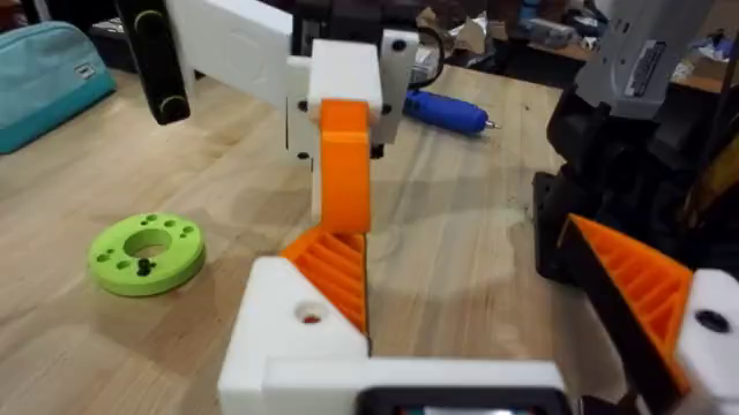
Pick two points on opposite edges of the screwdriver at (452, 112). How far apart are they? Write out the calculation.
Physical span ≈ 4.6 cm
Edges: (448, 130), (456, 99)
Span in the image = √((456 − 448)² + (130 − 99)²) = 32 px
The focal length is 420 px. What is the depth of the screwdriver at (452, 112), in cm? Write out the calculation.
Depth = focal length × physical span / span in the image = 420 × 4.6 / 32 = 60.4 cm
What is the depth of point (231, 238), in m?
0.407
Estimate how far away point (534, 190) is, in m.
0.536
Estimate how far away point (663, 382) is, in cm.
10.6
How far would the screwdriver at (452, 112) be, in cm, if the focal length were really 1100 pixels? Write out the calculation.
Depth = focal length × physical span / span in the image = 1100 × 4.6 / 32 = 158.1 cm
